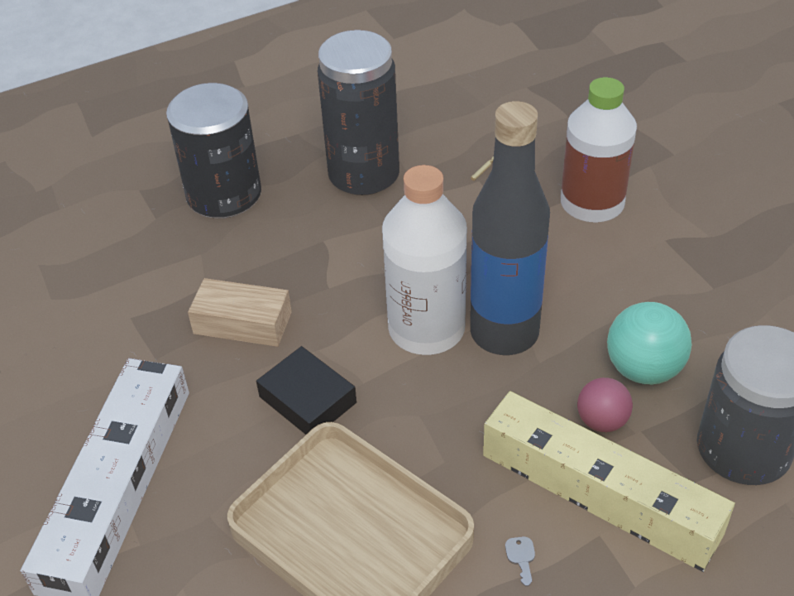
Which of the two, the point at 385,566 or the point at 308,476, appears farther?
the point at 308,476

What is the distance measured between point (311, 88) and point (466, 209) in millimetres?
256

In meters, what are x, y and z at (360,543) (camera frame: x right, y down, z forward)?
(-0.027, 0.181, 0.819)

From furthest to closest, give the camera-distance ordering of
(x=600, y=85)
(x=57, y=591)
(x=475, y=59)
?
(x=475, y=59)
(x=600, y=85)
(x=57, y=591)

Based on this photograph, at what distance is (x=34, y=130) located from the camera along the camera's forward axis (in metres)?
1.18

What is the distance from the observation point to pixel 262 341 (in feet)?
3.13

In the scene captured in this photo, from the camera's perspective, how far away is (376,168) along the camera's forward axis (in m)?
1.06

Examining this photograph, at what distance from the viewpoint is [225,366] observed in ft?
3.10

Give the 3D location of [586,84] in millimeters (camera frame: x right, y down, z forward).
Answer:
(204, -229, 1196)

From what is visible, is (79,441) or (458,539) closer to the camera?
(458,539)

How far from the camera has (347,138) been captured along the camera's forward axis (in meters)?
1.03

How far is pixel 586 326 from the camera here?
960 mm

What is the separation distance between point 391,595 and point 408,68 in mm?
639

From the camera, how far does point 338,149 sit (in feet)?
3.43

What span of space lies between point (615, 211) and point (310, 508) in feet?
1.37

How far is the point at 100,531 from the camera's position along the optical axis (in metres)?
0.80

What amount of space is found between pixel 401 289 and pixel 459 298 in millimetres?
52
